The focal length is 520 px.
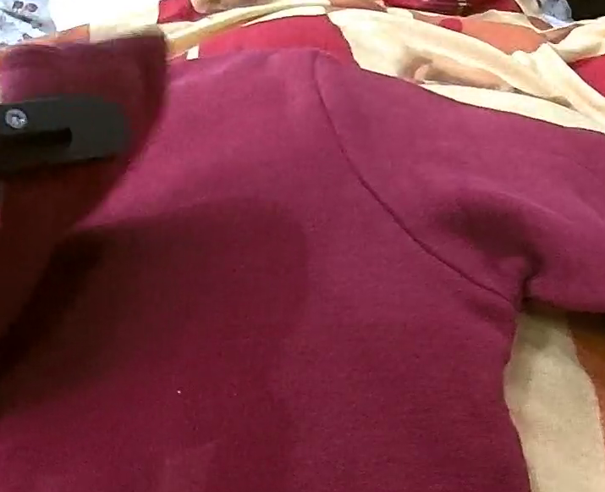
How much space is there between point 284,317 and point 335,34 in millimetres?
337

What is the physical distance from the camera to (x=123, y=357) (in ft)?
0.483

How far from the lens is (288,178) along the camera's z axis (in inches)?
7.56

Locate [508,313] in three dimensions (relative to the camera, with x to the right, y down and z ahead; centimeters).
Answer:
(6.0, 1.7, 14.3)

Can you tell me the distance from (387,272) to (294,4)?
1.392 feet

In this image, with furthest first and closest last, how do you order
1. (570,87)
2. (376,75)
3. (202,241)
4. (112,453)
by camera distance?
(570,87) > (376,75) > (202,241) > (112,453)

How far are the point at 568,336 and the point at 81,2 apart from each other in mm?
912

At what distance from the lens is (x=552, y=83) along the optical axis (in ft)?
1.357

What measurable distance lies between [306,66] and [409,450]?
18.7 centimetres

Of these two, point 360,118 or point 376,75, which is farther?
point 376,75

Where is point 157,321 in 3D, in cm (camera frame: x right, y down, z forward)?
(-4.5, 2.3, 15.5)

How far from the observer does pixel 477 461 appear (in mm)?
110

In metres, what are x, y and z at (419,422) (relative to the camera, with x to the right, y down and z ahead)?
(0.029, 0.042, 0.118)

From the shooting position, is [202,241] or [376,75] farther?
[376,75]

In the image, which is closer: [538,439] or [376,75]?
[538,439]

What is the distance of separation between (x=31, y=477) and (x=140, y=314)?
0.061 m

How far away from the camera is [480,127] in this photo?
0.206 meters

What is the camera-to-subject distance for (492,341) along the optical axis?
0.136m

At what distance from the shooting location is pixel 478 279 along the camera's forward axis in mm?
151

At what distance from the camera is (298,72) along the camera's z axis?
0.239 metres

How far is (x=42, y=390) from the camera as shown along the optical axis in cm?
14.3

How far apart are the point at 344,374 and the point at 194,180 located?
0.351ft

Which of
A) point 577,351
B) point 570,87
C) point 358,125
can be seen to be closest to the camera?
point 577,351
